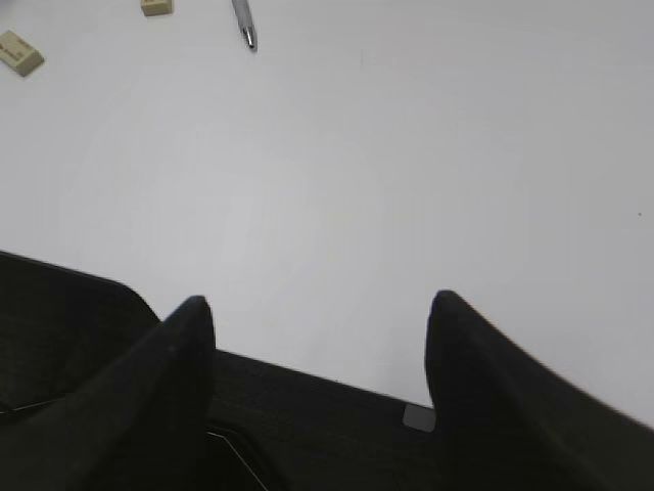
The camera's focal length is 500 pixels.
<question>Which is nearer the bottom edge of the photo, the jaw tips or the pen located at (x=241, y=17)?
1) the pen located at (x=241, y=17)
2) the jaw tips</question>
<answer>2)</answer>
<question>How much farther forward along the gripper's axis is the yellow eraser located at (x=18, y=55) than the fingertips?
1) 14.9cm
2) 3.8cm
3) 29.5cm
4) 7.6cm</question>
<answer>3)</answer>
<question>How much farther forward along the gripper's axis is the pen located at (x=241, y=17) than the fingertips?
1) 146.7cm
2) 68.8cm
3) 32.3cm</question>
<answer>3)</answer>
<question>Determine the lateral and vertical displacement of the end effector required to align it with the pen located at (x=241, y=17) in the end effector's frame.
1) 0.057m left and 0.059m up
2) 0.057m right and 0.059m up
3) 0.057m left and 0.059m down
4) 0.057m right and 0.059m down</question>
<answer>1)</answer>
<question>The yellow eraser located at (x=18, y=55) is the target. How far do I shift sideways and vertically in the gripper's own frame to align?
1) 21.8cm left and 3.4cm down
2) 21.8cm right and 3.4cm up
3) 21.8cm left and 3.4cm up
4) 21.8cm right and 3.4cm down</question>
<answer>3)</answer>
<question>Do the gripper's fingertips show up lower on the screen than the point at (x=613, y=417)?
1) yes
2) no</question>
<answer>2)</answer>
